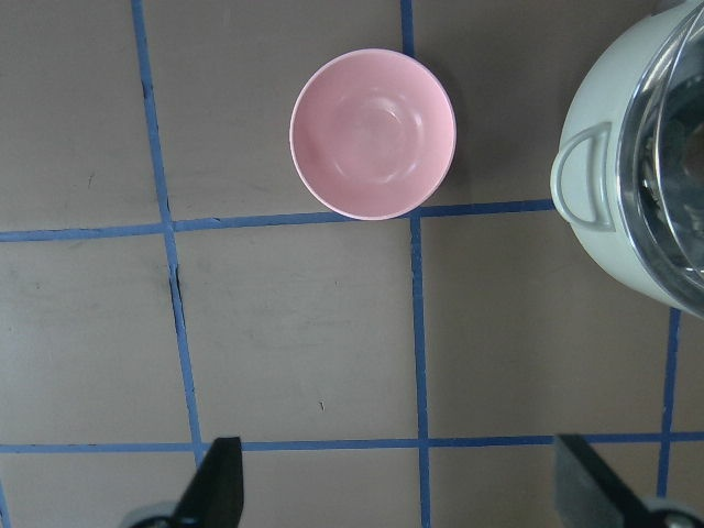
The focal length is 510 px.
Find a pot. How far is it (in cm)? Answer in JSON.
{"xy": [627, 178], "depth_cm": 33.5}
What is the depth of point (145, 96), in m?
0.469
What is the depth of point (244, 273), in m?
0.497
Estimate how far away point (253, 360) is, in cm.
51.6
